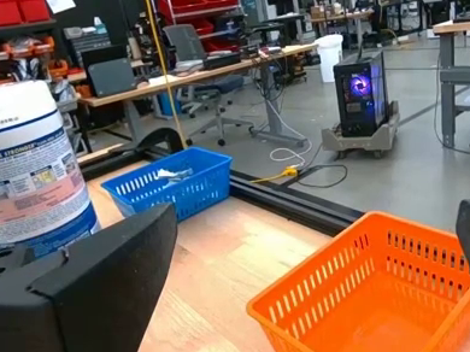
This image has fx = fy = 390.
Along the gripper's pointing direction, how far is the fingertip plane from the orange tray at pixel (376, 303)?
Around 6.3in to go.
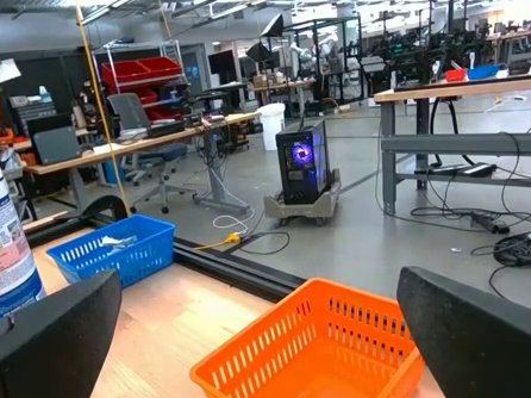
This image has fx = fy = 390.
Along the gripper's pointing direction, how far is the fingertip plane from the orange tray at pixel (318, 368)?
Around 6.3in to go.
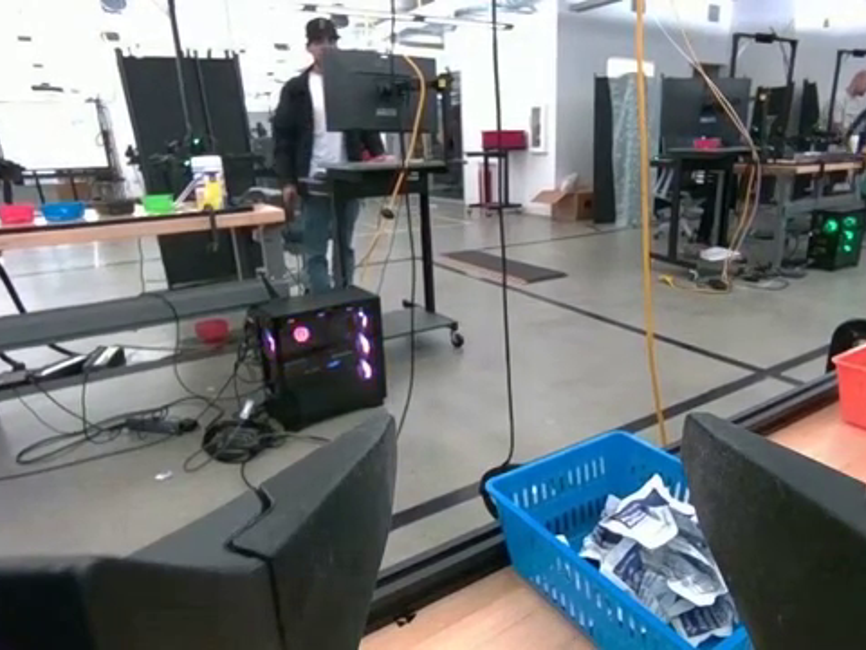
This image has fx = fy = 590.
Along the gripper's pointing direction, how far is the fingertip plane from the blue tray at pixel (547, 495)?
Around 7.9in to go.
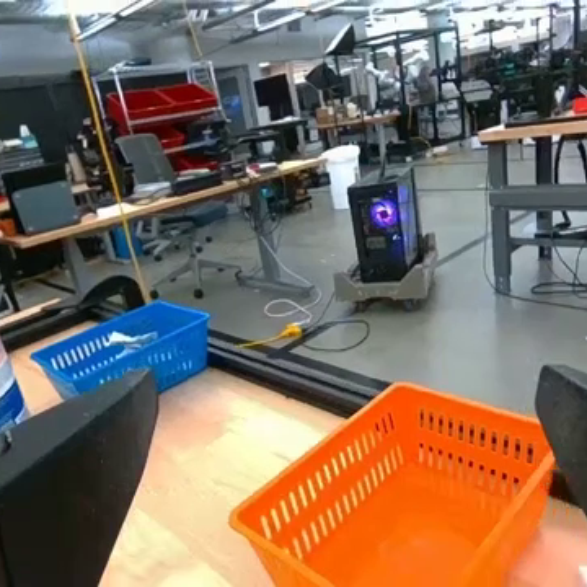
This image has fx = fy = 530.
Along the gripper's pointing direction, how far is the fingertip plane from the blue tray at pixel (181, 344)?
Around 14.9in to go.
